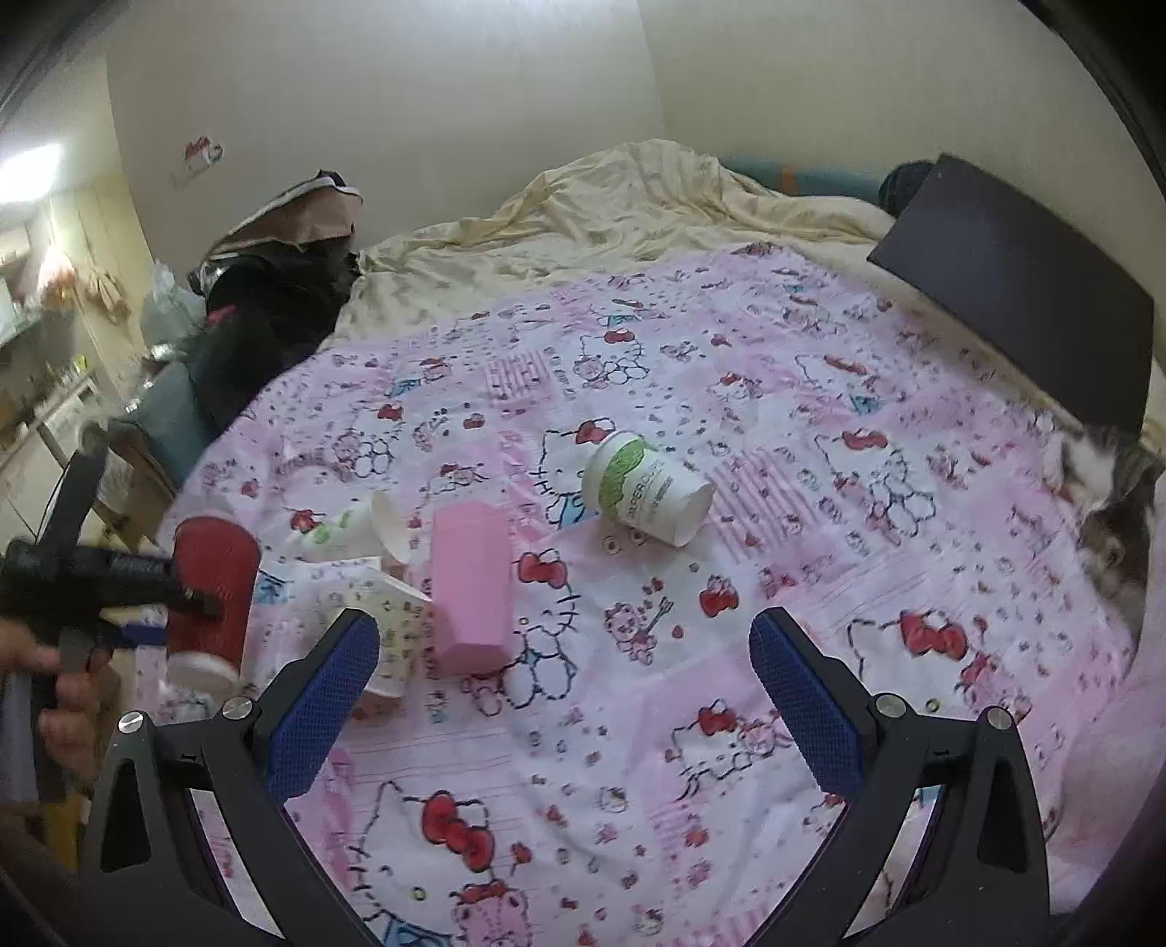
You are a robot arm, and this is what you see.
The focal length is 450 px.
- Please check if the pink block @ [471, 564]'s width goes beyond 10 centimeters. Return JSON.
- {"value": false}
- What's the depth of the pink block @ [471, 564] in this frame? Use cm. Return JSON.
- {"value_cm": 30.4}
